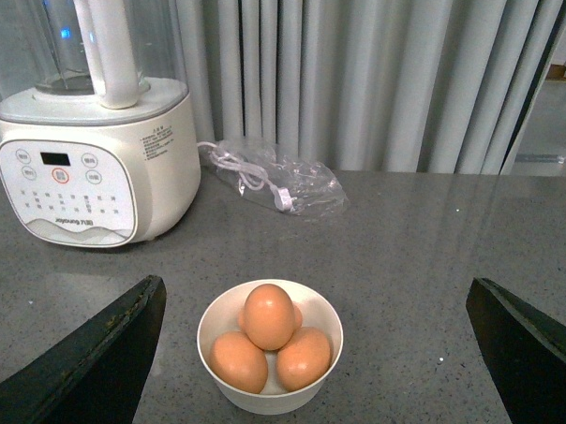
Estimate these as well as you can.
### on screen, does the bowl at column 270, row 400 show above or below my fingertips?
Below

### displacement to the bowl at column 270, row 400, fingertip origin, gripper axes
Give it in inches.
Left by 0.6 inches / down by 7.0 inches / forward by 3.1 inches

